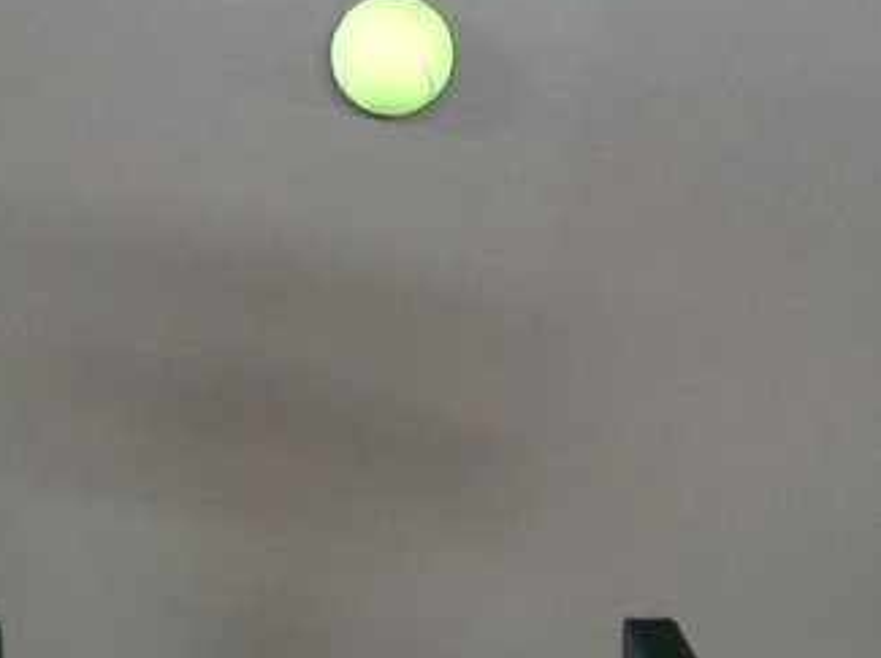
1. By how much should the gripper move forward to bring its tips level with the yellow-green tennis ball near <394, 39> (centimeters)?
40.4 cm ahead.
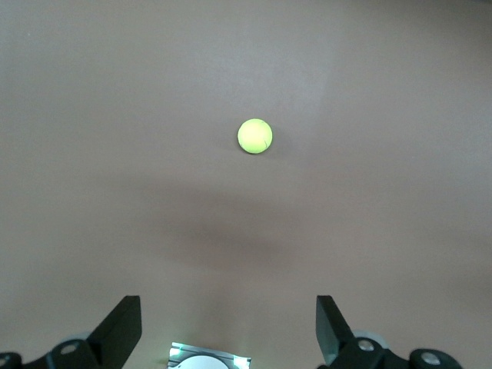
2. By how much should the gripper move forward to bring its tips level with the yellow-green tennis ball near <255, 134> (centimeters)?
40.4 cm ahead.
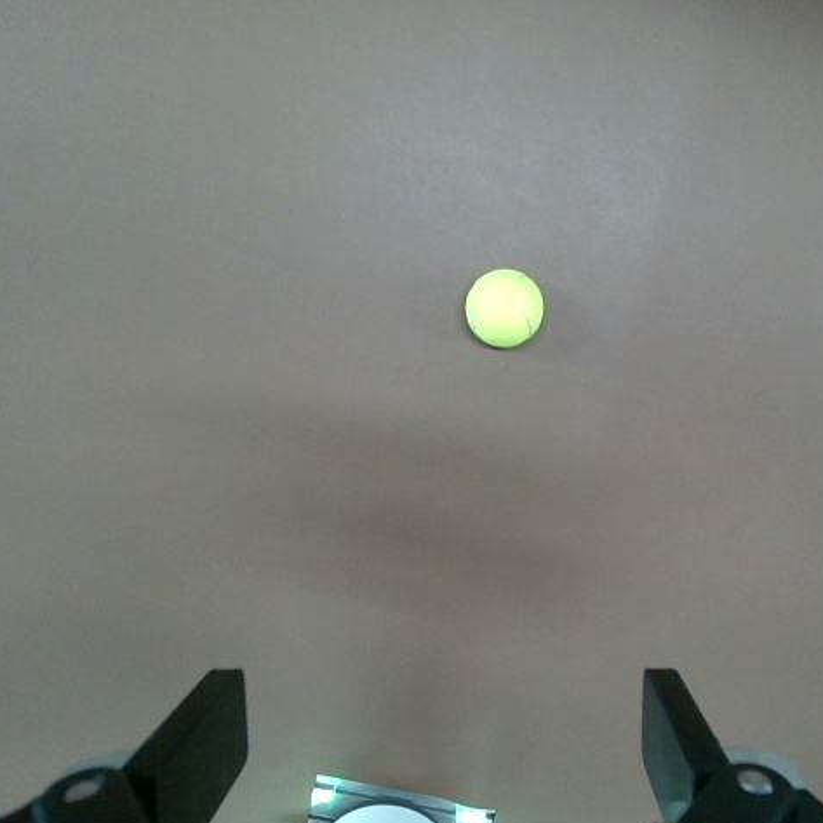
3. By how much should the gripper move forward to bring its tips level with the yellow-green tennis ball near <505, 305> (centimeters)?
40.4 cm ahead.
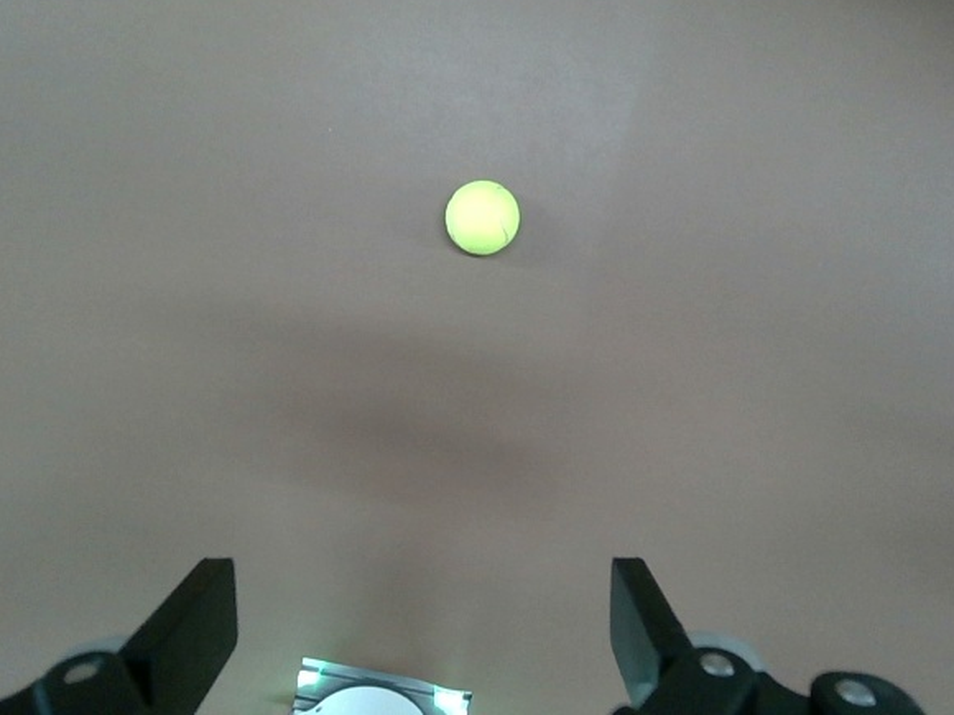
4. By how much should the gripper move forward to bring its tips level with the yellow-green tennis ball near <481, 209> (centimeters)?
40.4 cm ahead.
